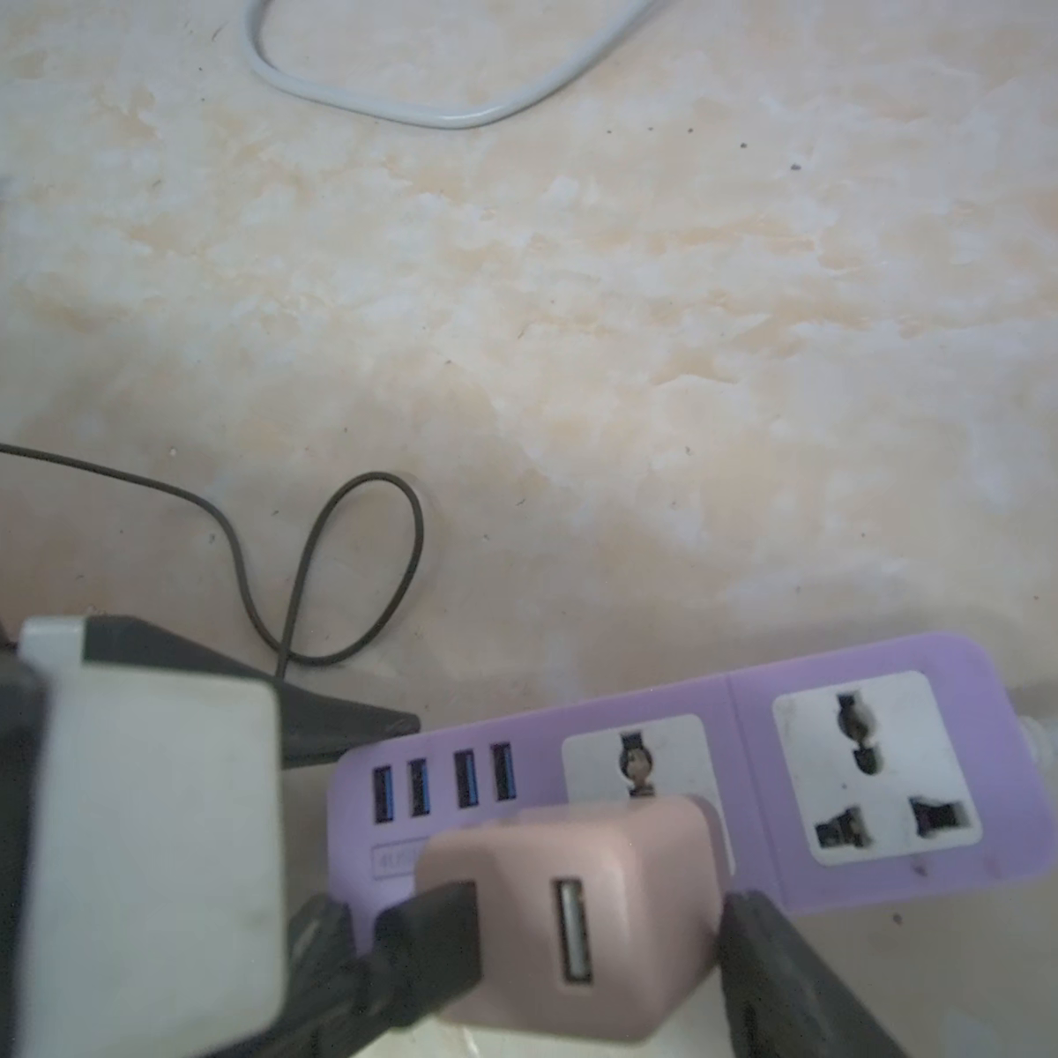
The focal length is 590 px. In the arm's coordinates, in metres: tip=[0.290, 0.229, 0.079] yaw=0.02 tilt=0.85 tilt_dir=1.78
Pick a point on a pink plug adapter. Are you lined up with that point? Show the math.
Pink plug adapter: pixel (599, 883)
Going straight down, the gripper lands at: (538, 891)
Error right in the image ≈ 0.012 m
Error up in the image ≈ 0.003 m
Image right, in the arm's axes = (cos(yaw), sin(yaw)) = (cos(0.02), sin(0.02)) = (1.000, 0.020)
Image up, in the arm's axes = (-sin(yaw), cos(yaw)) = (-0.020, 1.000)
Move = error right × image right + error up × image up = 0.012 × (1.000, 0.020) + 0.003 × (-0.020, 1.000) = (0.012, 0.003) m
Goal = tip + move = (0.290, 0.229) + (0.012, 0.003) = (0.302, 0.232) m
Length of the move = √(0.012² + 0.003²) = 0.012 m
Lined up (within 0.02 m)? 0.012 < 0.02, so yes
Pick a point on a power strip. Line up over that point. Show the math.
Power strip: pixel (857, 762)
Going straight down, the gripper lands at: (538, 891)
Error right in the image ≈ 0.058 m
Error up in the image ≈ 0.020 m
Image right, in the arm's axes = (cos(yaw), sin(yaw)) = (cos(0.02), sin(0.02)) = (1.000, 0.020)
Image up, in the arm's axes = (-sin(yaw), cos(yaw)) = (-0.020, 1.000)
Move = error right × image right + error up × image up = 0.058 × (1.000, 0.020) + 0.020 × (-0.020, 1.000) = (0.058, 0.021) m
Goal = tip + move = (0.290, 0.229) + (0.058, 0.021) = (0.348, 0.250) m
Length of the move = √(0.058² + 0.021²) = 0.062 m
Already lined up (within 0.02 m)? 0.062 ≥ 0.02, so no
